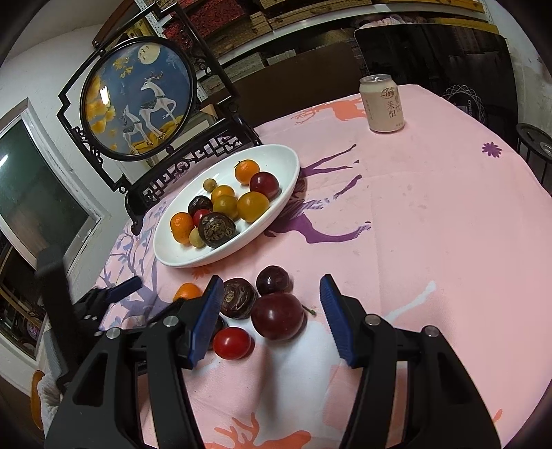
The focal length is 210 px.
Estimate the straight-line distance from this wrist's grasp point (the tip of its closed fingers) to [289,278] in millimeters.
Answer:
69

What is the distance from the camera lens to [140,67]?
0.992 ft

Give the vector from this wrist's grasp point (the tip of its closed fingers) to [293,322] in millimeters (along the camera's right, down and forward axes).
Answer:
(13, 32, 11)

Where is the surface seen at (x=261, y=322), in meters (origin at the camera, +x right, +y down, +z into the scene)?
(-0.009, 0.071, 0.145)

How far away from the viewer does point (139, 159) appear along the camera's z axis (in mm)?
421

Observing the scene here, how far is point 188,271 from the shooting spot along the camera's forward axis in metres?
0.269

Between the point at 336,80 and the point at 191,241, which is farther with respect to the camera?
the point at 336,80

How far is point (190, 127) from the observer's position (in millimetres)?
1142

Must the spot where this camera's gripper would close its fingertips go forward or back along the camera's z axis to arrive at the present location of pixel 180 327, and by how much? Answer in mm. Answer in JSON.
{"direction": "back", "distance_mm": 57}

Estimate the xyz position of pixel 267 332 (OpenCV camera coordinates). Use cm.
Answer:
(-0.4, 7.8, 14.2)

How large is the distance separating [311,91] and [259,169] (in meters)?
0.859

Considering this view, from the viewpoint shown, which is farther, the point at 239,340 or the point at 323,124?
the point at 323,124

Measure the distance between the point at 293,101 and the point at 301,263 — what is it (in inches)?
40.67

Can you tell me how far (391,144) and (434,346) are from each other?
0.934 feet

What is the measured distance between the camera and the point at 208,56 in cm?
33.1

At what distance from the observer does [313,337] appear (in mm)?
147

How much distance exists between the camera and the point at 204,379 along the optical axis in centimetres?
15.4

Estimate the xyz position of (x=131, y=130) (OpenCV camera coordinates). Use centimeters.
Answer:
(-33.3, -22.3, 38.0)

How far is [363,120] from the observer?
345mm

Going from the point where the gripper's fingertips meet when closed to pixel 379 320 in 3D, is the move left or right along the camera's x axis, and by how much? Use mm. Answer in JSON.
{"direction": "right", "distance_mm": 43}

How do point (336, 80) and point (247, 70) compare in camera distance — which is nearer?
point (336, 80)

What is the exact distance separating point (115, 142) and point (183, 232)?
0.348 metres

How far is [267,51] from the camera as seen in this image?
850 millimetres

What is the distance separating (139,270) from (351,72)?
3.728ft

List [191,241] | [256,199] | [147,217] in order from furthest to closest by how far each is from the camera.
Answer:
[147,217], [191,241], [256,199]

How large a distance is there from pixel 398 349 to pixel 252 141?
17.48 inches

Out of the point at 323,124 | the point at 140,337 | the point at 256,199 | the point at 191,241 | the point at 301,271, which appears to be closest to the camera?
the point at 140,337
